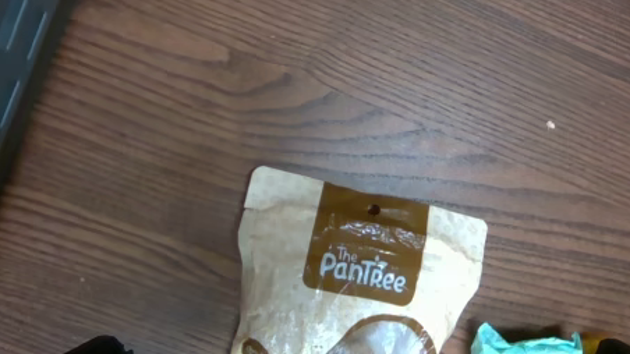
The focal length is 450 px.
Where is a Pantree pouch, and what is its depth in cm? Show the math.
Pixel: (363, 261)
Edges: (242, 312), (438, 349)
Apparent size = √((438 − 242)² + (349 − 312)²) = 199 px
Real size ≈ 12.6 cm
Depth = focal length × real size ÷ apparent size = 450 × 12.6 ÷ 199 = 28.5 cm
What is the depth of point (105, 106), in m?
0.27
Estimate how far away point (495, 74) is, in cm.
30.3
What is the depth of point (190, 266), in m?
0.29
